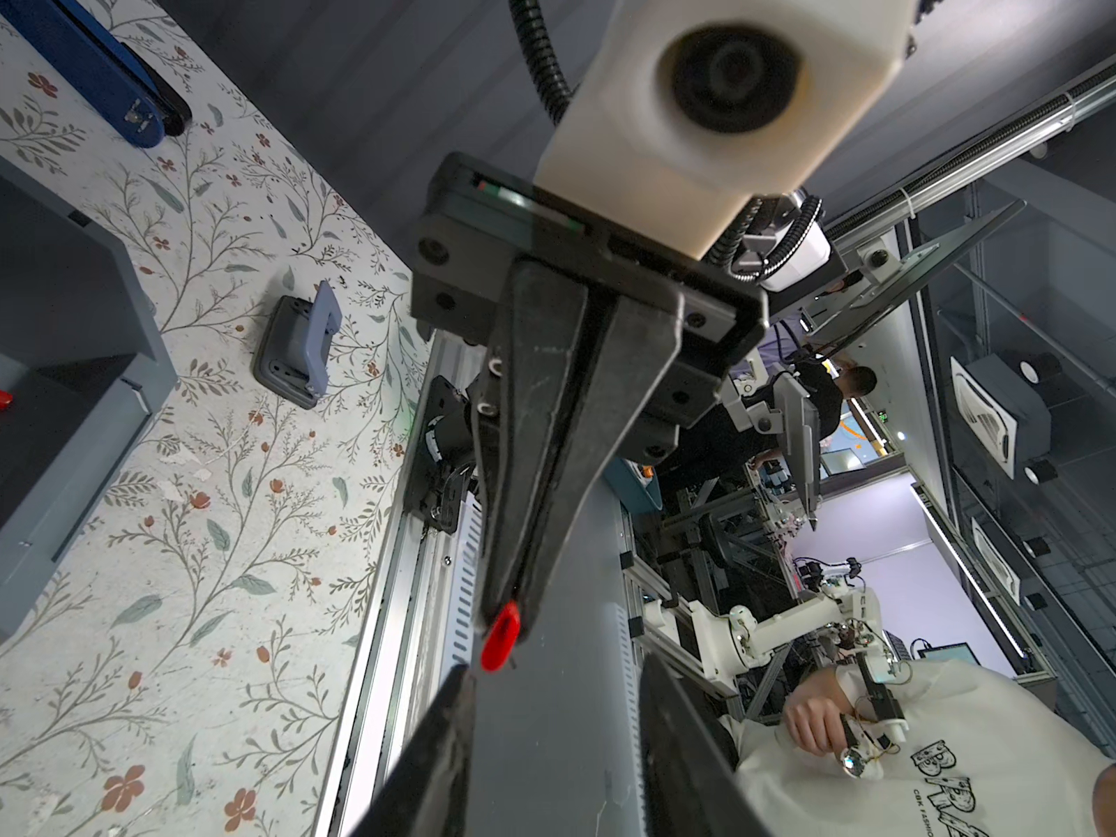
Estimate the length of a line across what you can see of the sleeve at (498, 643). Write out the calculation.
Physical size ≈ 1.7 cm
Endpoints: (485, 672), (517, 605)
Size in pixels = sqrt((517 - 485)^2 + (672 - 605)^2) = 74 px
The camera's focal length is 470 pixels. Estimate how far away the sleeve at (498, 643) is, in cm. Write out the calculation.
Depth = focal length * physical size / size in pixels = 470 * 1.7 / 74 = 10.8 cm
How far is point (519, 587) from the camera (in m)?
0.108
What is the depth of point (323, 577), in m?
0.387
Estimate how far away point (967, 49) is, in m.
0.589
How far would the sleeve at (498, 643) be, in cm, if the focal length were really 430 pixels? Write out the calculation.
Depth = focal length * physical size / size in pixels = 430 * 1.7 / 74 = 9.9 cm
